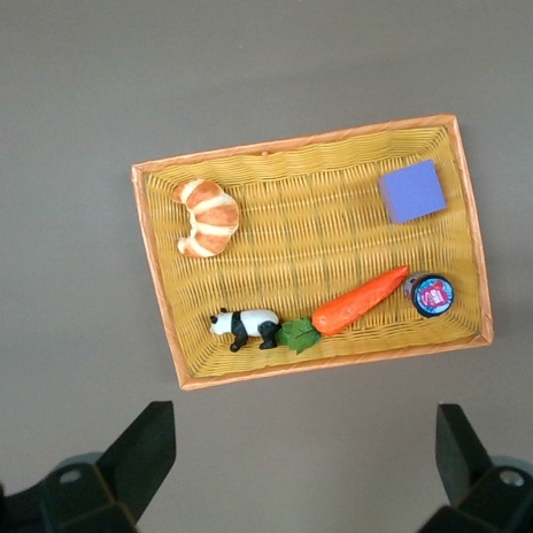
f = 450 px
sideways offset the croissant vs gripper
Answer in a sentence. The left/right gap between the gripper fingers and the croissant measures 13.7 cm left.
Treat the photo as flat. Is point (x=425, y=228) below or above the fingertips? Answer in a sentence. In the photo, point (x=425, y=228) is above the fingertips.
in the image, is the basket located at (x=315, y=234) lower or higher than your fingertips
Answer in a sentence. The basket located at (x=315, y=234) is higher in the image.
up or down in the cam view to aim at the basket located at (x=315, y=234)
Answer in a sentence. In image space, the end effector points at the basket after moving up.
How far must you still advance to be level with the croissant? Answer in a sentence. The forward offset of the croissant from the gripper's fingertips along the gripper's pointing direction is 38.9 cm.
